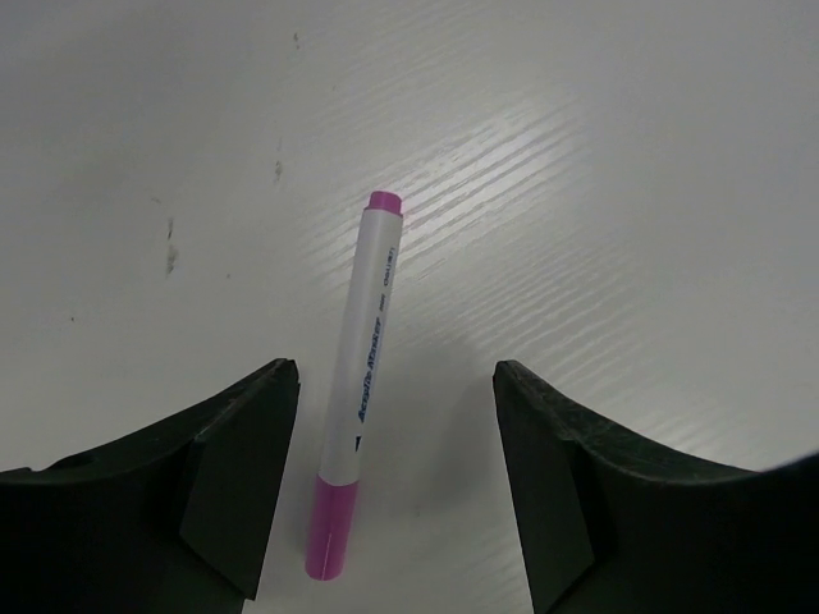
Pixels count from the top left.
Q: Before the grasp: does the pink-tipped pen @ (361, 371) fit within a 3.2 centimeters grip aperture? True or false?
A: true
